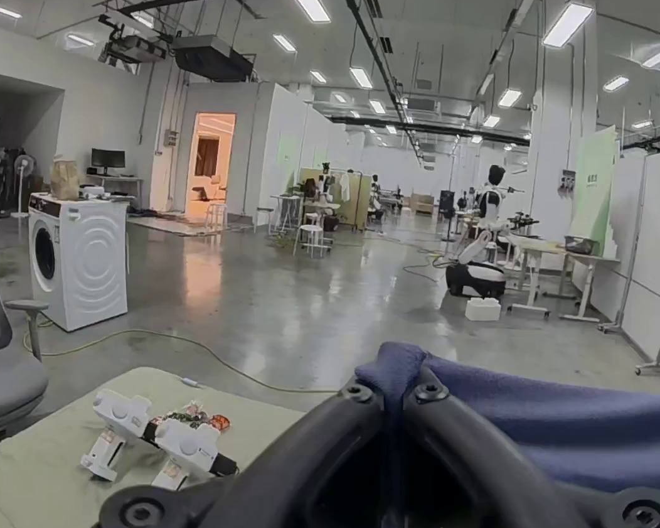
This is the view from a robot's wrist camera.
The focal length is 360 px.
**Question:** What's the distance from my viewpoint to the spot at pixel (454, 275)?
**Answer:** Roughly 384.8cm from the viewpoint.

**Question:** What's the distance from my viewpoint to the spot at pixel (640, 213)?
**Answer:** Roughly 243.7cm from the viewpoint.

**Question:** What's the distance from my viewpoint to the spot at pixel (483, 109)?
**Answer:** Roughly 659.8cm from the viewpoint.

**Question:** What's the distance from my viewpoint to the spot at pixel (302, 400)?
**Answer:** Roughly 184.9cm from the viewpoint.

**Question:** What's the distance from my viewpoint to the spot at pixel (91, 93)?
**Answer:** Roughly 557.2cm from the viewpoint.

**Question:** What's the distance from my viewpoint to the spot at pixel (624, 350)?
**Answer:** Roughly 231.6cm from the viewpoint.

